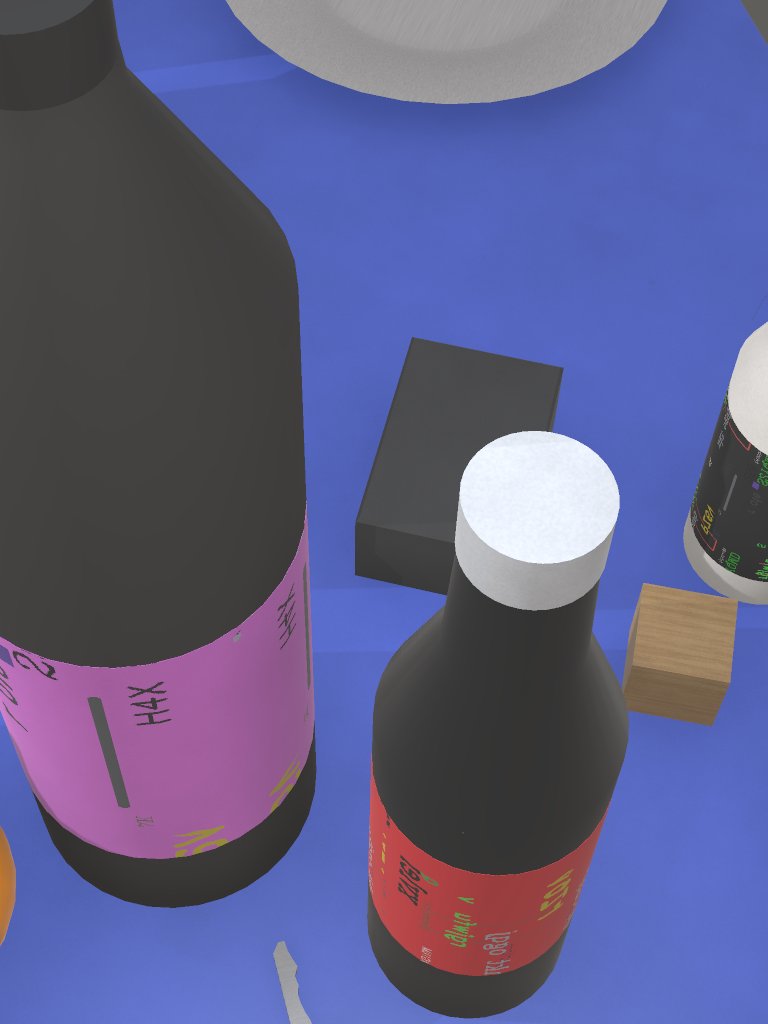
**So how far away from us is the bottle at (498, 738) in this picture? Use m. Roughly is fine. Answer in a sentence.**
The range from the camera to the bottle at (498, 738) is 0.35 m.

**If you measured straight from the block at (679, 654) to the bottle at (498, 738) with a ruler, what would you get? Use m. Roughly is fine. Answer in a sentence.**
Measured in 3D, the distance from the block at (679, 654) to the bottle at (498, 738) is 0.18 m.

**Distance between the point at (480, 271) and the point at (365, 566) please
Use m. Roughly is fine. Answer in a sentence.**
From the point at (480, 271) to the point at (365, 566) it is 0.15 m.

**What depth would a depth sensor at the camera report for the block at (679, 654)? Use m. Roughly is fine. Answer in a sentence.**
Along the camera's viewing axis, the block at (679, 654) is 0.52 m out.

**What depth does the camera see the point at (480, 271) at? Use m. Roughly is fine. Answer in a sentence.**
The estimated depth of the point at (480, 271) from the camera is 0.65 m.

